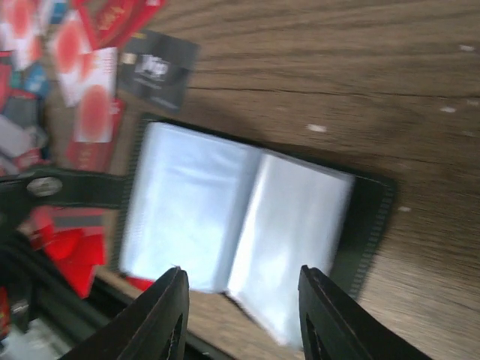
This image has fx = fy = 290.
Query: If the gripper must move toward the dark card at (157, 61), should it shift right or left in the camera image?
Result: left
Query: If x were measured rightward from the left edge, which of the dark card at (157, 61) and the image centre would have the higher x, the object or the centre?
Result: the centre
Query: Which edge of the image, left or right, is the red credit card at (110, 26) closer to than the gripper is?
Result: left
